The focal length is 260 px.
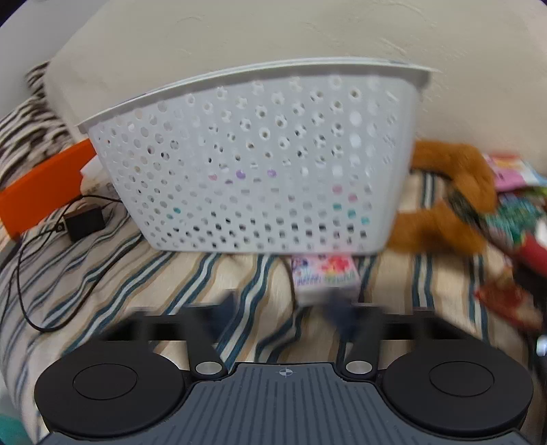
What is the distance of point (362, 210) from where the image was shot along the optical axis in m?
0.205

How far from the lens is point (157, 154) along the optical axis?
182mm

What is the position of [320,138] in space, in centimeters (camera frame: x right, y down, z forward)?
(2.6, -6.3, 16.5)

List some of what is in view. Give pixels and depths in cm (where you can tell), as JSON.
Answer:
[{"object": "small floral tissue pack", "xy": [325, 274], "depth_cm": 23.2}, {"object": "orange box", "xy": [41, 185]}, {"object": "white perforated basket", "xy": [253, 164], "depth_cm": 18.5}]

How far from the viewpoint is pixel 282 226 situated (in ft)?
0.748

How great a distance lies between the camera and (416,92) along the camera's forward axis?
12.9cm

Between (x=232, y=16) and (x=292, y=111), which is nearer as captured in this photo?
(x=292, y=111)

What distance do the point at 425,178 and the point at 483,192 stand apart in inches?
4.46

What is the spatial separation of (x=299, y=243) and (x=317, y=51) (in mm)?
299

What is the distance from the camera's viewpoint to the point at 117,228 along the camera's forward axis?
1.065 feet

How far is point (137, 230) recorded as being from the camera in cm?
31.1

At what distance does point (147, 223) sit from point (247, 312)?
0.470ft

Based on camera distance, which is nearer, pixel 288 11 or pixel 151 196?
pixel 151 196

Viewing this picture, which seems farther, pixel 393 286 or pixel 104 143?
pixel 393 286

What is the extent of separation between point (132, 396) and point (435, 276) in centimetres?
27.4

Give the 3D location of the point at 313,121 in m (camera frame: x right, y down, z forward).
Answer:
(0.021, -0.071, 0.154)

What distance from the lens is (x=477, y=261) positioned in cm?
22.1

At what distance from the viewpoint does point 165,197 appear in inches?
8.47
